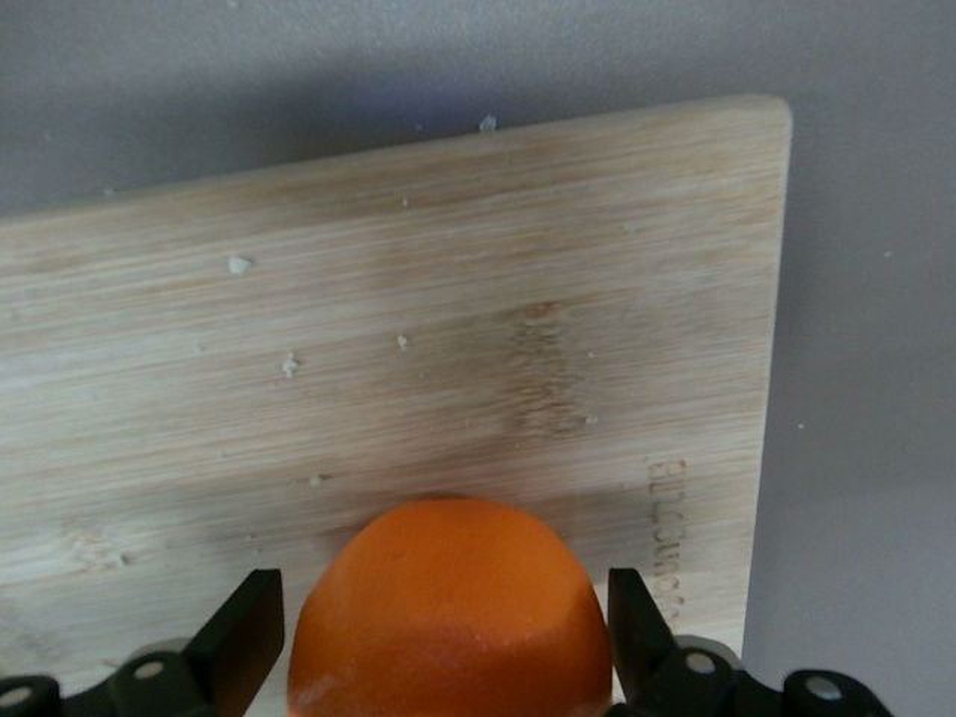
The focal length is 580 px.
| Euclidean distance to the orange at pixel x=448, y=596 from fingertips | 0.051 metres |
